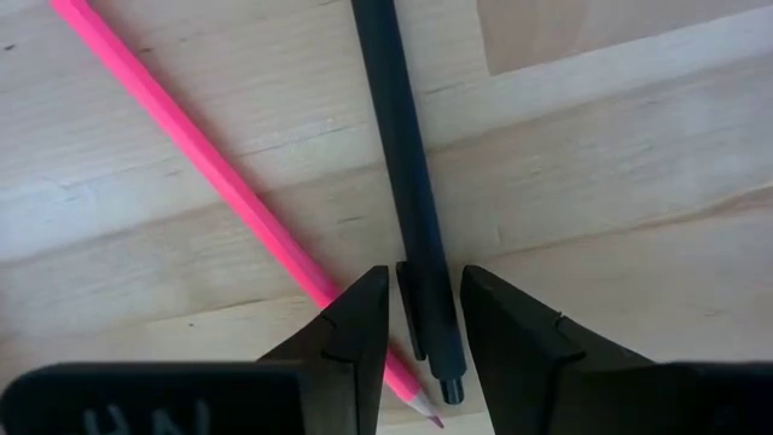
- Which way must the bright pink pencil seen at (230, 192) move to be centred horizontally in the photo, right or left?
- Right.
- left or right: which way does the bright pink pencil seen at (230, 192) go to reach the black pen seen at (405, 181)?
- Right.
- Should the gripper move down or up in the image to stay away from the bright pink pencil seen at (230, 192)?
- Down.
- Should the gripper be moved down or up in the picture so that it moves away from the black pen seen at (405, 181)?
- Down.
